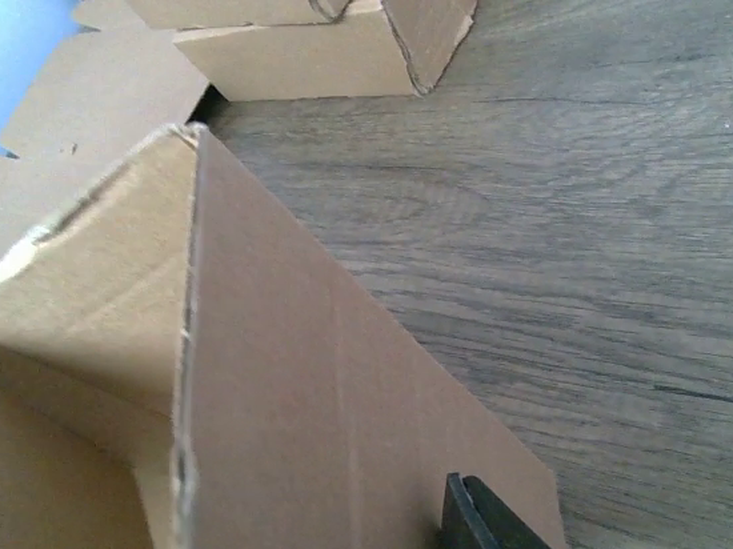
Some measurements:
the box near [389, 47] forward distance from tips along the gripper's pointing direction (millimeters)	244
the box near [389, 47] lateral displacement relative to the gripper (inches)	0.5 right
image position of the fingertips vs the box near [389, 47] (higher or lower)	lower
